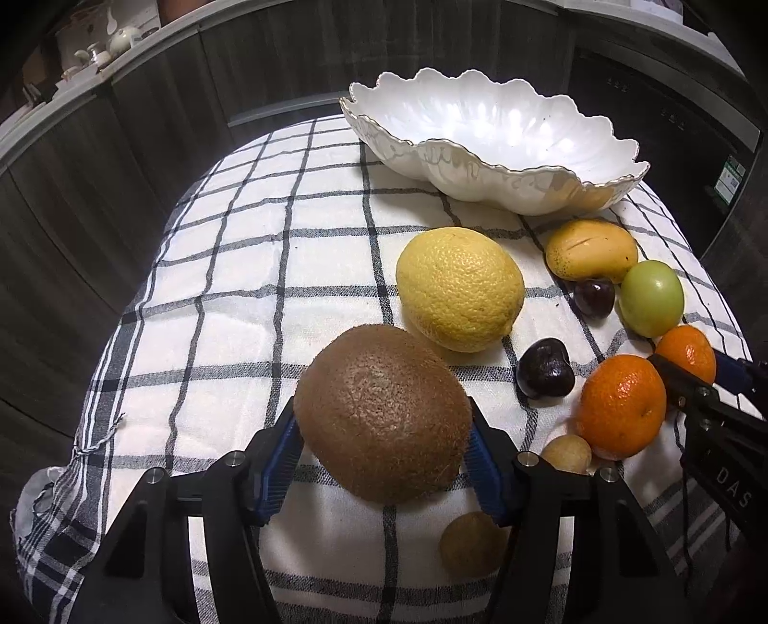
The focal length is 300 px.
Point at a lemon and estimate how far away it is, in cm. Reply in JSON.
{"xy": [459, 288], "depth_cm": 10.8}
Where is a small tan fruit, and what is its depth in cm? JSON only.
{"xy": [567, 454], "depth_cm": 9.3}
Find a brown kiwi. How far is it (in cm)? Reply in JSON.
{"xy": [382, 413], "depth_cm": 7.8}
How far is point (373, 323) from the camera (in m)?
0.156
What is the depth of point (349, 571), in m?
0.089
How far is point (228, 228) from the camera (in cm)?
21.2
